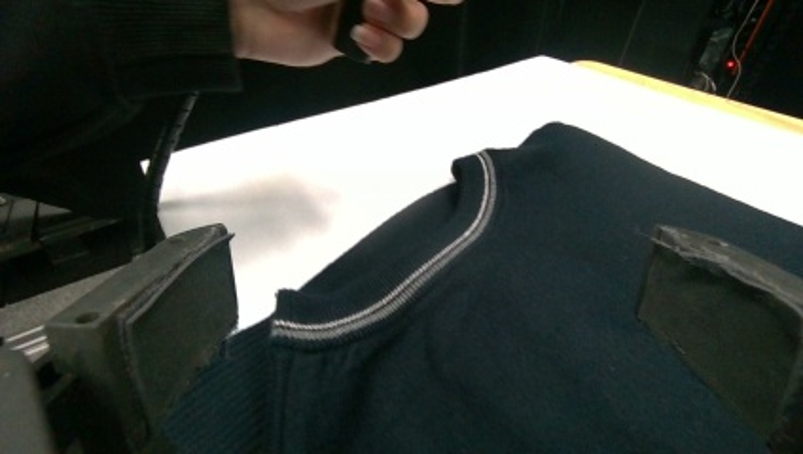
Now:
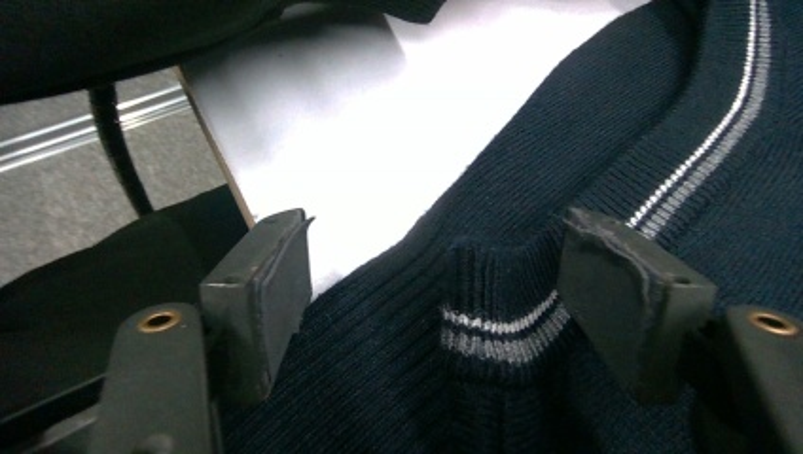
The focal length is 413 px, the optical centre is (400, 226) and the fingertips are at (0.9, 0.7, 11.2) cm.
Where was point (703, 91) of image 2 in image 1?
[451, 226]
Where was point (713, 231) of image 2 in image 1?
[434, 300]
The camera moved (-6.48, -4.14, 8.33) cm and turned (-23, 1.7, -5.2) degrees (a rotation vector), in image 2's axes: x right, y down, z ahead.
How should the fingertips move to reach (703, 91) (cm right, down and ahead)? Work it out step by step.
Same point in image 1: (451, 226)
Lens distortion: small
Corrected for the turn = (451, 226) rotated by (23, -1.7, 5.2) degrees = (450, 56)
Shift in x = 450 - 703 = -253 px
Pixels from centre = 450 - 400 = 50 px
Depth = (focal length * move right - pixels from centre * move ahead) / shift = (413 * (-6.48) - 50 * 8.33) / (-253) = (-2676.24 - 416.5) / (-253) = -3092.74 / (-253) = 12.2 cm
Right of the camera = (x - centre x) * depth / focal length = (703 - 400) * 12.2 / 413 = 9.0 cm
Down from the camera = (y - centre y) * depth / focal length = (91 - 226) * 12.2 / 413 = -4.0 cm
From the fingertips = (right, down, depth) - fingertips = (9.0, -4.0, 12.2) - (0.9, 0.7, 11.2) = (8.1, -4.7, 1.0) cm
If I closed now, would that point be between the fingertips? no
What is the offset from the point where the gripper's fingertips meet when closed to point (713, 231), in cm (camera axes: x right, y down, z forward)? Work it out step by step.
Same point in image 1: (434, 300)
Lens distortion: small
Corrected for the turn = (434, 300) rotated by (23, -1.7, 5.2) degrees = (423, 134)
Shift in x = 423 - 713 = -290 px
Pixels from centre = 423 - 400 = 23 px
Depth = (focal length * move right - pixels from centre * move ahead) / shift = (413 * (-6.48) - 23 * 8.33) / (-290) = (-2676.24 - 191.59) / (-290) = -2867.83 / (-290) = 9.9 cm
Right of the camera = (x - centre x) * depth / focal length = (713 - 400) * 9.9 / 413 = 7.5 cm
Down from the camera = (y - centre y) * depth / focal length = (231 - 226) * 9.9 / 413 = 0.1 cm
From the fingertips = (right, down, depth) - fingertips = (7.5, 0.1, 9.9) - (0.9, 0.7, 11.2) = (6.6, -0.6, -1.3) cm
If I closed now, would that point be between the fingertips? no
